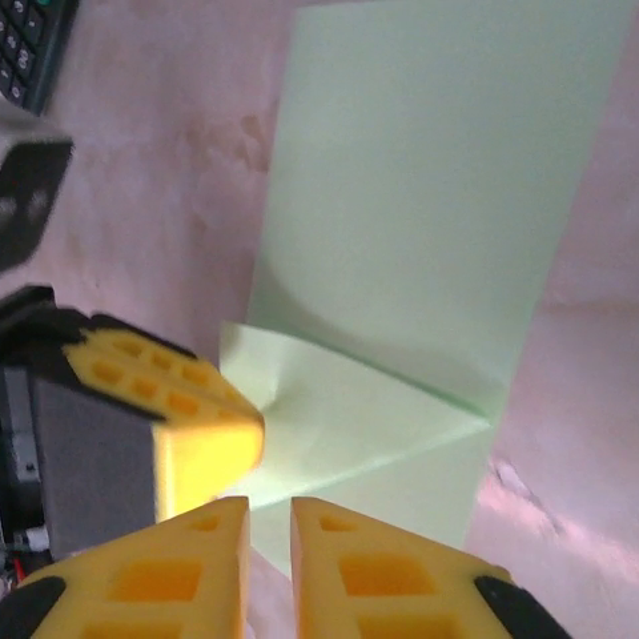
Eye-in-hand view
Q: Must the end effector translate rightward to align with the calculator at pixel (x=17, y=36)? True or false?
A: False.
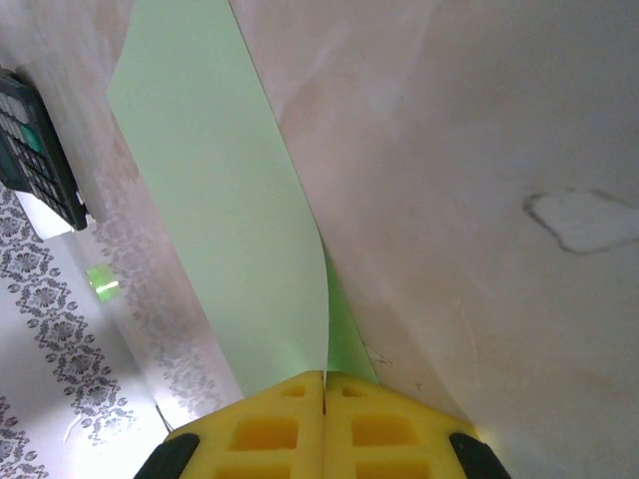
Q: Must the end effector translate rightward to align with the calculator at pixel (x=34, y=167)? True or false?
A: False.
